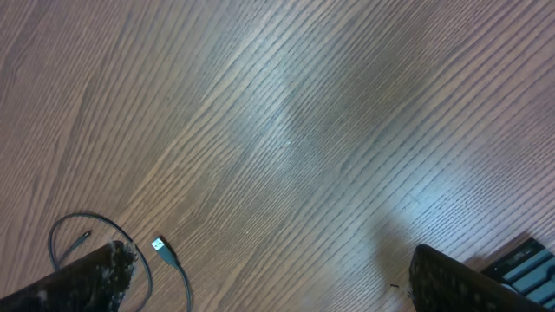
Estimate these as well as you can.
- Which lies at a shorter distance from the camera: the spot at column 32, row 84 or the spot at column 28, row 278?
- The spot at column 32, row 84 is the nearer one.
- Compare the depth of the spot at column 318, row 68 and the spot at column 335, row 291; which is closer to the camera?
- The closer one is the spot at column 318, row 68.
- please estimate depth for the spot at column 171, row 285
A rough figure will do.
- Maybe 0.39 meters.
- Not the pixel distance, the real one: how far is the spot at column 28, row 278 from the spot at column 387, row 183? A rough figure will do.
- They're about 0.54 meters apart.
